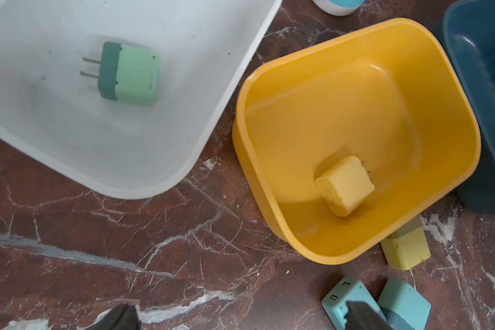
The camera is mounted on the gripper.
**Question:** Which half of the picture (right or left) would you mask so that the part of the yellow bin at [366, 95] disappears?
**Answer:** Right

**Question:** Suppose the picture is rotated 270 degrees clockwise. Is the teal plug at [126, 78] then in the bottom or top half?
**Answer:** Bottom

